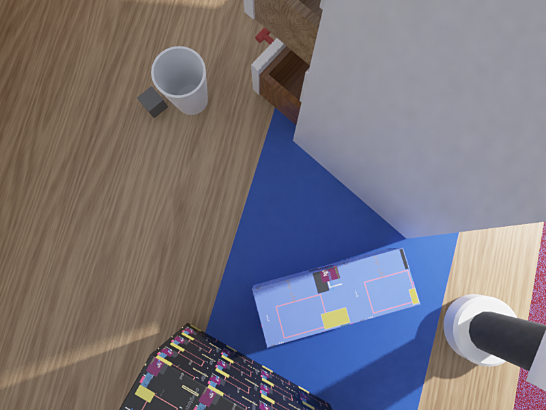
closest between pixel 297,298 and the cube at 152,102 = pixel 297,298
depth reading for the box at 334,296 = 46.7 centimetres
viewer distance to the cup at 181,78 = 54.6 centimetres
pixel 353,280 range from camera = 47.0 centimetres
estimated 3D distance, the cup at 181,78 to the cube at 152,102 = 5.3 centimetres
